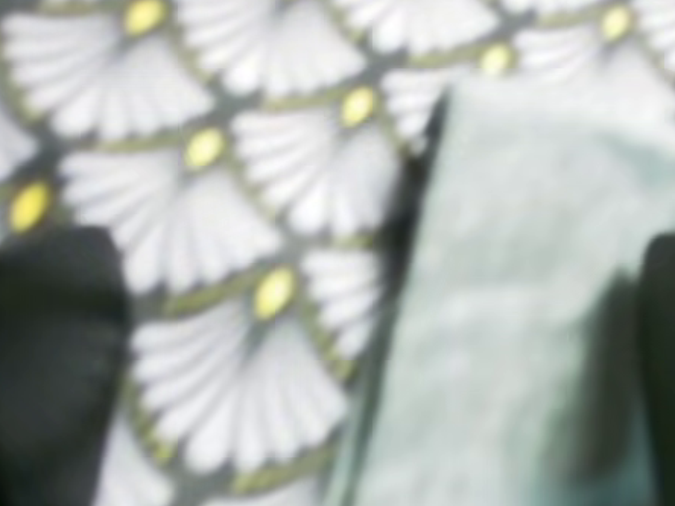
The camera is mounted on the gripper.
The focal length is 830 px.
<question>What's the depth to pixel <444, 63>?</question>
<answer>147 mm.</answer>
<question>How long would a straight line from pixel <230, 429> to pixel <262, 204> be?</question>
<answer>36 mm.</answer>
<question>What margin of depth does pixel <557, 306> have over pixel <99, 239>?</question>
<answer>26 mm.</answer>
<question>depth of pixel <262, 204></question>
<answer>131 mm.</answer>
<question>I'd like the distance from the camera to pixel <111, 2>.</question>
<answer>141 mm.</answer>
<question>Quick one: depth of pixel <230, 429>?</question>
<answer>117 mm.</answer>
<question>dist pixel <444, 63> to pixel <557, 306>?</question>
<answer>51 mm.</answer>
